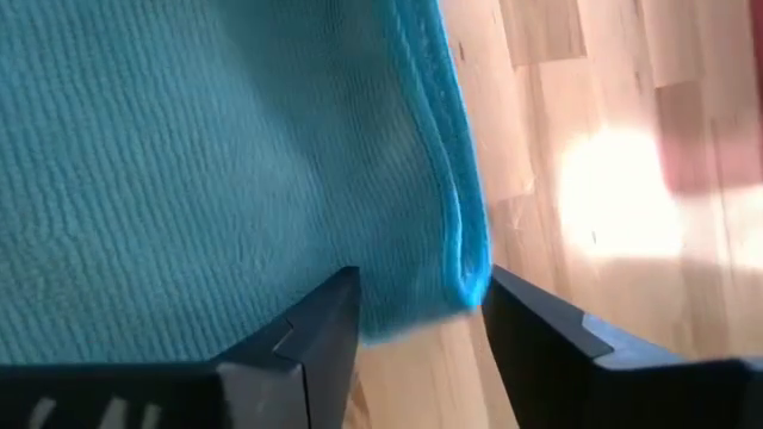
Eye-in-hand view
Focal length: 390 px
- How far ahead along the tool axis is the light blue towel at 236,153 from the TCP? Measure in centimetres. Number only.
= 1.1
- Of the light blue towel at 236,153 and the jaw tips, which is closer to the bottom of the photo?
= the jaw tips
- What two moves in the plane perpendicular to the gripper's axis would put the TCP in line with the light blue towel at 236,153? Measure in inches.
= 2.1 left / 1.4 up
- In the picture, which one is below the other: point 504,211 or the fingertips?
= the fingertips
